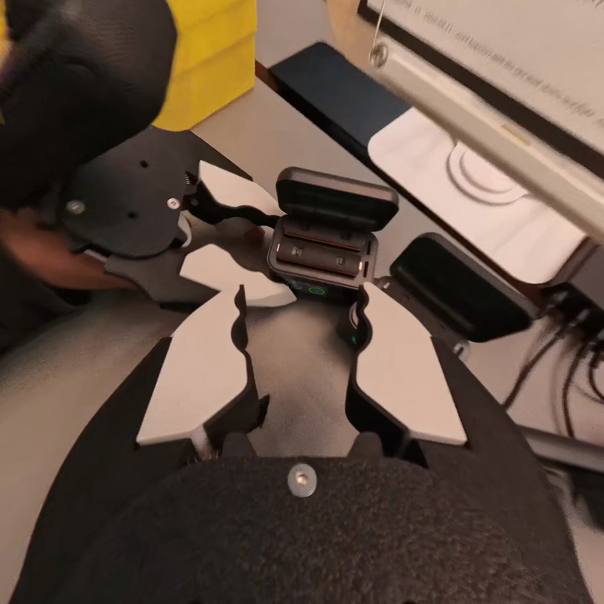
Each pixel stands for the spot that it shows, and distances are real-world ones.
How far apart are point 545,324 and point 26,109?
0.338 metres

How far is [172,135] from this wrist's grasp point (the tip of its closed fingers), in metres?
0.116

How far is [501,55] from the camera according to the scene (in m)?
0.138

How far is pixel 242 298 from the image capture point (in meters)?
0.122

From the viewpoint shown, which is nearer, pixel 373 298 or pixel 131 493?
pixel 131 493

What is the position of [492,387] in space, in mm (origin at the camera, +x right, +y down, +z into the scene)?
(155, 70, 206)

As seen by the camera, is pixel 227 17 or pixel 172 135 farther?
pixel 227 17

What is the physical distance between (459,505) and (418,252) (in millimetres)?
136

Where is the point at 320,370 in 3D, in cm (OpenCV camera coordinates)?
(1.5, 5.5, 20.2)

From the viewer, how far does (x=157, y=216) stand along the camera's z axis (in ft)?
0.442

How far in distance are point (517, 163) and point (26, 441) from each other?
35.8 cm

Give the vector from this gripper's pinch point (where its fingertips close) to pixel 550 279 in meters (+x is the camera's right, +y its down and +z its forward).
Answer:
(0.233, -0.012, 0.094)

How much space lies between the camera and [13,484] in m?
0.168

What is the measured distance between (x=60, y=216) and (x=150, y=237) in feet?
0.113

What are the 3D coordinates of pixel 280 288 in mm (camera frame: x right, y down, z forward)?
(-16, -10, 186)

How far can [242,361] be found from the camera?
0.264ft

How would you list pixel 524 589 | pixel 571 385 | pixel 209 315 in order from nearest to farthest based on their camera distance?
pixel 524 589 < pixel 209 315 < pixel 571 385

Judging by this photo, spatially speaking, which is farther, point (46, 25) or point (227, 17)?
point (227, 17)

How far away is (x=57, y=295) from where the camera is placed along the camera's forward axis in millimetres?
160

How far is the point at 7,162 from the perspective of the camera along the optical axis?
8.3 centimetres

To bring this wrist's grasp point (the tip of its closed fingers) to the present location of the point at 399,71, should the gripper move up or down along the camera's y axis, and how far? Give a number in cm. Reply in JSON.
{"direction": "up", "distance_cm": 13.2}

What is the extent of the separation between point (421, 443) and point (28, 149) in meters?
0.139

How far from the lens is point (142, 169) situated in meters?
0.133

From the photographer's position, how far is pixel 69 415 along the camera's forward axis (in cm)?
18.2

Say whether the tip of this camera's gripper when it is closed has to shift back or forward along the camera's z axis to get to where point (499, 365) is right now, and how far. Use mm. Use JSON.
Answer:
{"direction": "forward", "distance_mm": 68}

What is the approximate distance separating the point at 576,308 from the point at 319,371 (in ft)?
0.752

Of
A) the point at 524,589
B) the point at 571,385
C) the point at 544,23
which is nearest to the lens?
the point at 524,589
